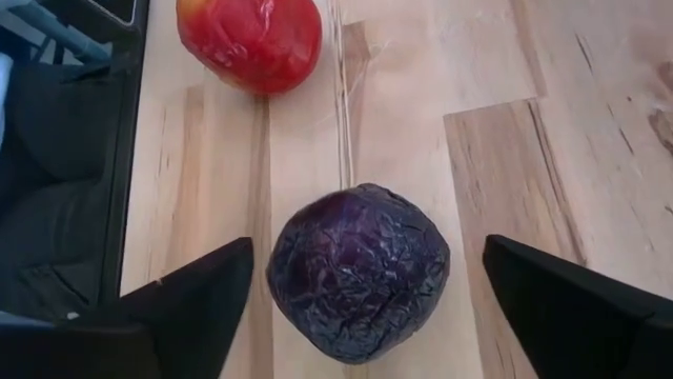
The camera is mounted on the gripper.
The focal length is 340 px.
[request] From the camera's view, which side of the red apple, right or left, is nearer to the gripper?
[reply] right
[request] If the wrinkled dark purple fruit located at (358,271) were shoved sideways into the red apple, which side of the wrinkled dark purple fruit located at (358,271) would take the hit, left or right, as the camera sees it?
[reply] left
